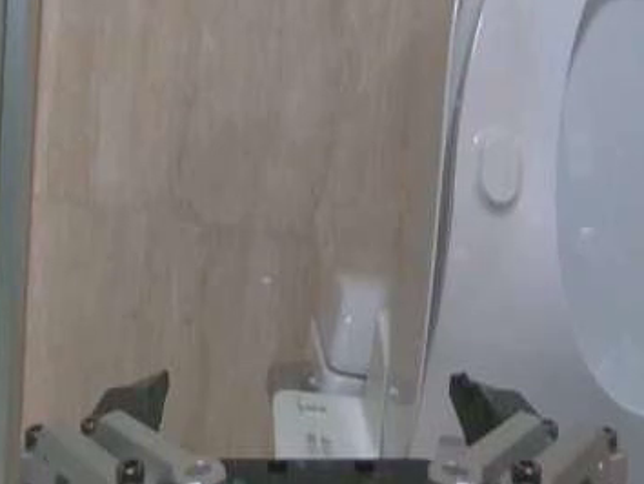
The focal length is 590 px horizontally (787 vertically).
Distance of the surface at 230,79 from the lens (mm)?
About 726 mm.
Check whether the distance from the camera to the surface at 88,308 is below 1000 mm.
Yes
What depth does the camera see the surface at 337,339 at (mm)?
652 mm or so.
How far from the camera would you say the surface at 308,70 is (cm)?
73.7 cm.
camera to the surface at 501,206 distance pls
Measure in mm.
Depth: 447 mm.
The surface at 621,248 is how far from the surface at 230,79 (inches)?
Close to 17.8 in.
